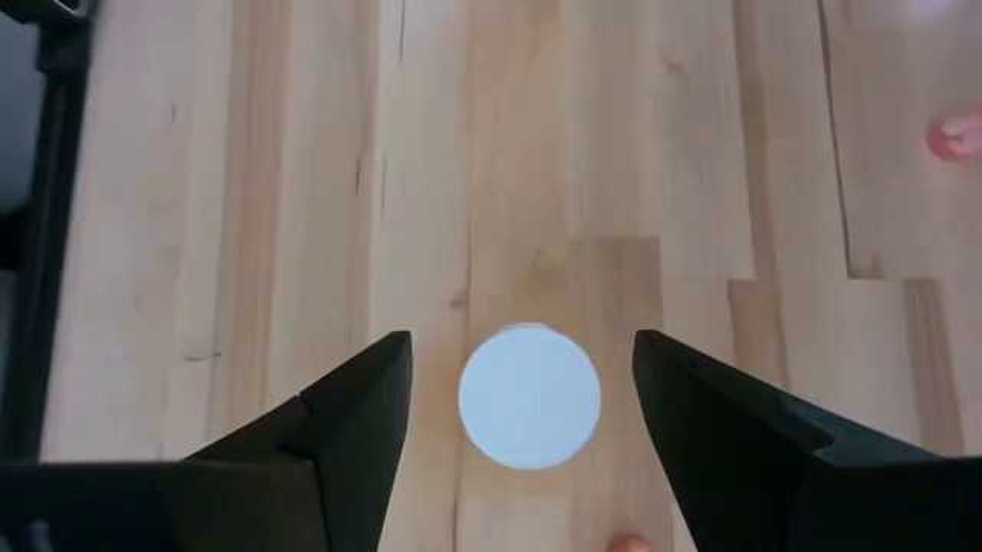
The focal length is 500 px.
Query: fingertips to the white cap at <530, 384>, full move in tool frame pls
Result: Right: 0.3 centimeters, down: 3.3 centimeters, forward: 4.2 centimeters.
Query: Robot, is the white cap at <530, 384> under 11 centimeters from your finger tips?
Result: Yes.
